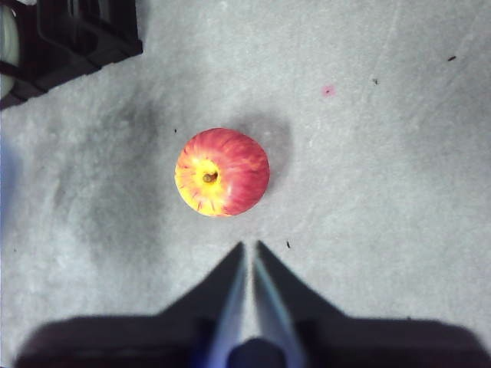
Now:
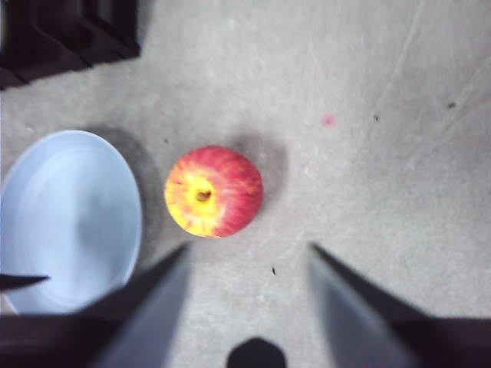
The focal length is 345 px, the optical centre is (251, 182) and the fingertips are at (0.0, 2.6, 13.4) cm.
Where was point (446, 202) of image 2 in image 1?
[453, 159]
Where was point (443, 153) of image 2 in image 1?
[447, 109]
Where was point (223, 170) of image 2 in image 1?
[225, 150]
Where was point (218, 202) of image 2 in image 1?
[224, 181]
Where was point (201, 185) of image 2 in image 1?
[207, 167]
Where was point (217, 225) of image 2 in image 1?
[226, 204]
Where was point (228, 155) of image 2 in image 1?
[229, 135]
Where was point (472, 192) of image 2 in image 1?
[480, 145]
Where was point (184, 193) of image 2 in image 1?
[192, 176]
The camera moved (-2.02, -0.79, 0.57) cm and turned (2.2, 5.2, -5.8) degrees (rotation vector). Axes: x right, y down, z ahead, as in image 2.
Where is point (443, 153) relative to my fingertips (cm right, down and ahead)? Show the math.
Same point in image 1: (447, 109)
Lens distortion: small
With the camera's turn undone = (447, 109) rotated by (-2.2, -5.2, 5.8) degrees = (412, 143)
Shift in x = 412 - 443 = -31 px
Pixels from centre = 412 - 251 = 161 px
Depth = (focal length * move right - pixels from centre * move ahead) / shift = (345 * (-2.02) - 161 * 0.57) / (-31) = (-696.9 - 91.77) / (-31) = -788.67 / (-31) = 25.4 cm
Right of the camera = (x - centre x) * depth / focal length = (443 - 251) * 25.4 / 345 = 14.1 cm
Down from the camera = (y - centre y) * depth / focal length = (153 - 182) * 25.4 / 345 = -2.1 cm
Offset = (right, down, depth) - fingertips = (14.1, -2.1, 25.4) - (0.0, 2.6, 13.4) = (14.1, -4.7, 12.0) cm
Between the fingers? no
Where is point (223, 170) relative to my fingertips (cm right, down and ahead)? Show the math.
Same point in image 1: (225, 150)
Lens distortion: small
With the camera's turn undone = (225, 150) rotated by (-2.2, -5.2, 5.8) degrees = (196, 159)
Shift in x = 196 - 223 = -27 px
Pixels from centre = 196 - 251 = -55 px
Depth = (focal length * move right - pixels from centre * move ahead) / shift = (345 * (-2.02) - (-55) * 0.57) / (-27) = (-696.9 - (-31.35)) / (-27) = -665.55 / (-27) = 24.6 cm
Right of the camera = (x - centre x) * depth / focal length = (223 - 251) * 24.6 / 345 = -2.0 cm
Down from the camera = (y - centre y) * depth / focal length = (170 - 182) * 24.6 / 345 = -0.9 cm
Offset = (right, down, depth) - fingertips = (-2.0, -0.9, 24.6) - (0.0, 2.6, 13.4) = (-2.0, -3.5, 11.2) cm
Between the fingers? no
